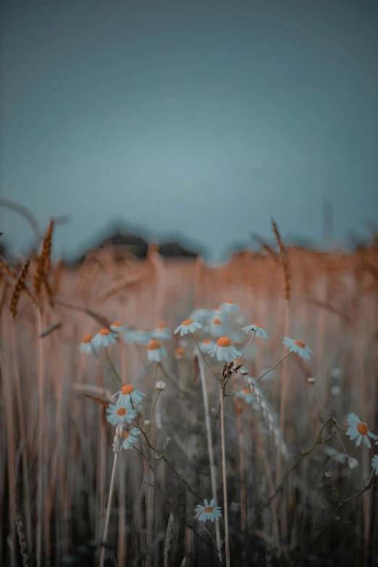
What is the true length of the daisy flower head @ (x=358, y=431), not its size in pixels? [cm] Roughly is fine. ~4 centimeters
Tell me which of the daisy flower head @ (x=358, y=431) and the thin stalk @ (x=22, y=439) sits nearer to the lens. the daisy flower head
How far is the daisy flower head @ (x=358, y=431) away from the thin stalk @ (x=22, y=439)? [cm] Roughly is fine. ~39 centimeters
